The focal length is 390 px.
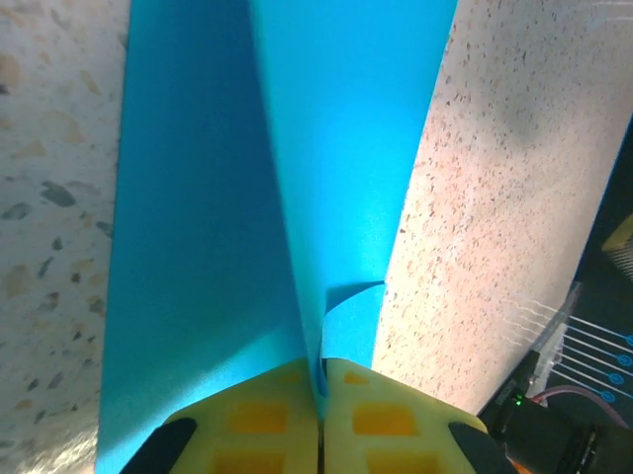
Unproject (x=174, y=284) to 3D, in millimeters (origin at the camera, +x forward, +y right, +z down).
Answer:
(79, -29, 10)

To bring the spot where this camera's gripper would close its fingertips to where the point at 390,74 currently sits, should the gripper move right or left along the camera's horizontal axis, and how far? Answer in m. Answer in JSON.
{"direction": "right", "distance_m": 0.020}

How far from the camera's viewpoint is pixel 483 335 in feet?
0.898

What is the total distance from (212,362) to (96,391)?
2.5 centimetres

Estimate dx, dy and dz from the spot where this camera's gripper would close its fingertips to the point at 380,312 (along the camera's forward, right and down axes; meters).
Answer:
(0.055, 0.023, -0.005)

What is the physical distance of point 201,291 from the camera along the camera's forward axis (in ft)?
0.277

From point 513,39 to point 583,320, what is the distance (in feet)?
1.976

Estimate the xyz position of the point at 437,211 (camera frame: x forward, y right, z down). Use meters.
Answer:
(0.158, 0.050, -0.010)

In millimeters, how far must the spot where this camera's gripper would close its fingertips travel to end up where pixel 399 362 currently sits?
97

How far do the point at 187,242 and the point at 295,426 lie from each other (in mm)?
41

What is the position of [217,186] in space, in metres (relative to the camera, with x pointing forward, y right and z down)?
(0.079, -0.020, -0.010)

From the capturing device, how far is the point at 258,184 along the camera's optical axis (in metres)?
0.087

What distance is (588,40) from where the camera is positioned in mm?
235

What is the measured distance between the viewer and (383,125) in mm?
114

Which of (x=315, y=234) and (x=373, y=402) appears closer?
(x=373, y=402)

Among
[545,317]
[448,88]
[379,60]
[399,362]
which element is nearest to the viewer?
[379,60]

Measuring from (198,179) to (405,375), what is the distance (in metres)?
0.154

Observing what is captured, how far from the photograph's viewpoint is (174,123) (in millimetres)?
69

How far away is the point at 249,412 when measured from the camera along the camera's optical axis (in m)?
0.067

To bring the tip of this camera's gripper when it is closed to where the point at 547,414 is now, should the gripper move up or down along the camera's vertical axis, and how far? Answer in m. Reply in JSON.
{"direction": "down", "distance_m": 0.139}

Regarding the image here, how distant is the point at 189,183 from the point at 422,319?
141mm

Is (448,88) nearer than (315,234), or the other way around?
(315,234)

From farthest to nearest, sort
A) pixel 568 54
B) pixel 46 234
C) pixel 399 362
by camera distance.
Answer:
pixel 568 54 > pixel 399 362 > pixel 46 234

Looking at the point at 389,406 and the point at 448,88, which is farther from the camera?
the point at 448,88

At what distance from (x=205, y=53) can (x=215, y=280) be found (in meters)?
0.046

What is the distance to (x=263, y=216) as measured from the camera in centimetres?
9.0

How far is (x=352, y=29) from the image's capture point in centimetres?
9.3
